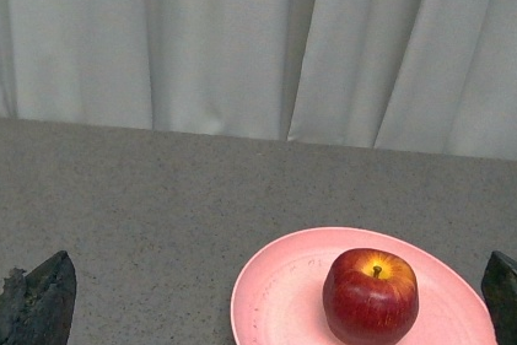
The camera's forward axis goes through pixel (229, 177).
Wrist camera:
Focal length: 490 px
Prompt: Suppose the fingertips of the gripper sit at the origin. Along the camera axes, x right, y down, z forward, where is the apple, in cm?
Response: (9.9, 6.6, 27.7)

